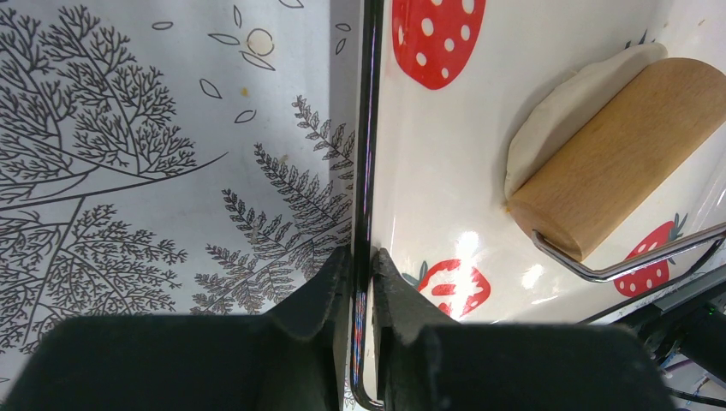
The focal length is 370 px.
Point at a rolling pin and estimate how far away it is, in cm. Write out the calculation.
Position in the image: (623, 153)
Edge pixels: (591, 119), (657, 186)
Size in the image = sqrt((657 - 591)^2 + (186 - 119)^2) = 94 px
Real size: about 3.9 cm
Distance = focal length * real size / size in the image = 370 * 3.9 / 94 = 15.4 cm
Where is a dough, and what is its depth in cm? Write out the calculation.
Position in the image: (580, 96)
Edge pixels: (507, 165), (640, 45)
Size in the image = sqrt((640 - 507)^2 + (165 - 45)^2) = 179 px
Real size: about 8.3 cm
Distance = focal length * real size / size in the image = 370 * 8.3 / 179 = 17.2 cm
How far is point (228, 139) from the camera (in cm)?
11.1
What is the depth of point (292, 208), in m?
0.132
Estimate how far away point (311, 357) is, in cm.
5.2
